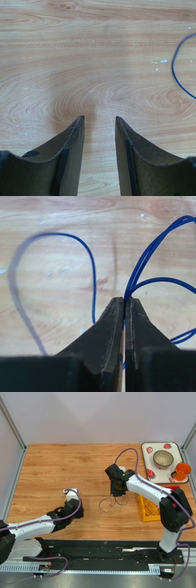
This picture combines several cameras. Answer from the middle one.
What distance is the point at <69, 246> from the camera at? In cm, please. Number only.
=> 20.3
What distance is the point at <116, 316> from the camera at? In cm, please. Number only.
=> 11.5
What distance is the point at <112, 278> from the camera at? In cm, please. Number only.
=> 21.2
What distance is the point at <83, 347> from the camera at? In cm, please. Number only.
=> 8.6
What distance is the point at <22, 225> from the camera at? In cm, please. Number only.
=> 20.0
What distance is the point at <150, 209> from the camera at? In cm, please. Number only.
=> 18.0
